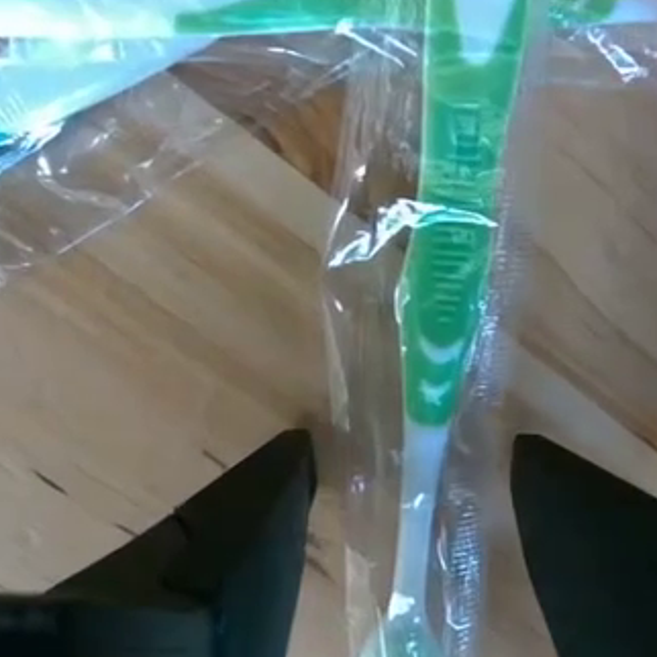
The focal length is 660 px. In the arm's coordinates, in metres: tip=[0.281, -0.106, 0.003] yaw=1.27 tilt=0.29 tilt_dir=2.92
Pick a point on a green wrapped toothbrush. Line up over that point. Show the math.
Green wrapped toothbrush: at (441, 335)
Going straight down, the gripper lands at: (414, 473)
Error right in the picture ≈ 0.003 m
Error up in the picture ≈ 0.023 m
Picture right, in the arm's axes = (cos(yaw), sin(yaw)) = (cos(1.27), sin(1.27)) = (0.296, 0.955)
Picture up, in the arm's axes = (-sin(yaw), cos(yaw)) = (-0.955, 0.296)
Move = error right × picture right + error up × picture up = 0.003 × (0.296, 0.955) + 0.023 × (-0.955, 0.296) = (-0.021, 0.010) m
Target = tip + move = (0.281, -0.106) + (-0.021, 0.010) = (0.260, -0.096) m
Length of the move = √((-0.021)² + 0.010²) = 0.023 m
Lined up before moving (within 0.02 m)? 0.023 ≥ 0.02, so no
